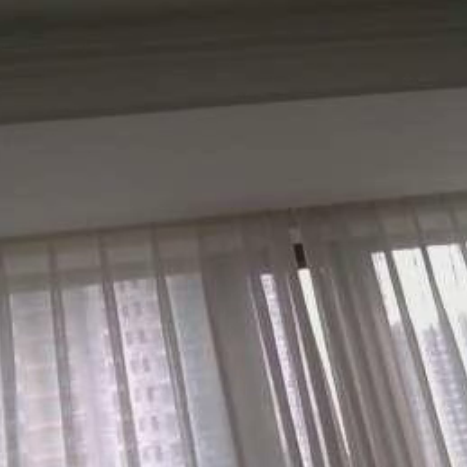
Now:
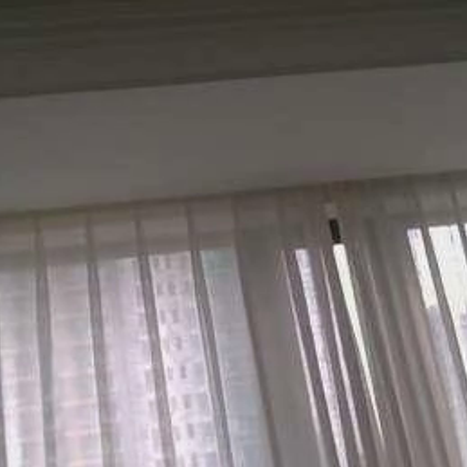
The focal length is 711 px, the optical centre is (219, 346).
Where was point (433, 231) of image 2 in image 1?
[397, 255]
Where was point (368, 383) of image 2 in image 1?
[336, 407]
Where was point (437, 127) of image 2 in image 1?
[398, 153]
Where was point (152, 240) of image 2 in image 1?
[117, 266]
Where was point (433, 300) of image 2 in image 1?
[399, 323]
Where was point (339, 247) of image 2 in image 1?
[305, 272]
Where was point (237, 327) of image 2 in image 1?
[203, 353]
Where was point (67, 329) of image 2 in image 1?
[31, 353]
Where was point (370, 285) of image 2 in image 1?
[336, 309]
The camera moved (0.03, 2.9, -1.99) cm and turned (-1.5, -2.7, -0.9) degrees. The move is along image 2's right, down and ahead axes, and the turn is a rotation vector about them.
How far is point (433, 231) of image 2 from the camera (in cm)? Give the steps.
In image 1: (397, 255)
Lens distortion: small
With the camera's turn undone = (397, 255) rotated by (1.5, 2.7, 0.9) degrees = (435, 238)
Shift in y = 238 - 231 = 7 px, too small to triangulate
Estimated depth ≈ 286.1 cm
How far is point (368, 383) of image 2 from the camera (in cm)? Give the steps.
In image 1: (336, 407)
Lens distortion: small
With the camera's turn undone = (336, 407) rotated by (1.5, 2.7, 0.9) degrees = (370, 391)
Shift in y = 391 - 383 = 8 px, too small to triangulate
Estimated depth ≈ 264.6 cm
